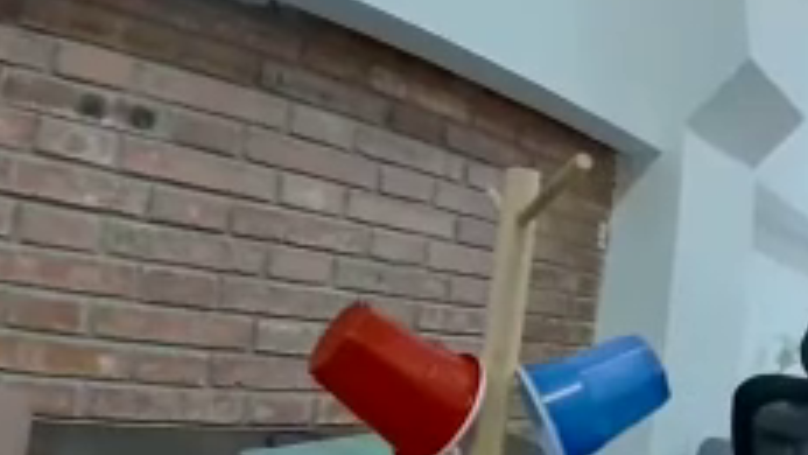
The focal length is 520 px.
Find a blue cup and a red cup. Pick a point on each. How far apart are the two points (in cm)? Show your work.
Blue cup: at (585, 397), depth ≈ 27.6 cm
Red cup: at (404, 386), depth ≈ 26.5 cm
Difference across the image ≈ 10.0 cm
Depth difference = 27.6 - 26.5 = 1.1 cm
Distance = √(difference across the image² + depth difference²) = √(10.0² + 1.1²) = 10.1 cm
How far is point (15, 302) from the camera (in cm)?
61.3
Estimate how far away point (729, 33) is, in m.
1.06
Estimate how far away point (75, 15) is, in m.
0.64
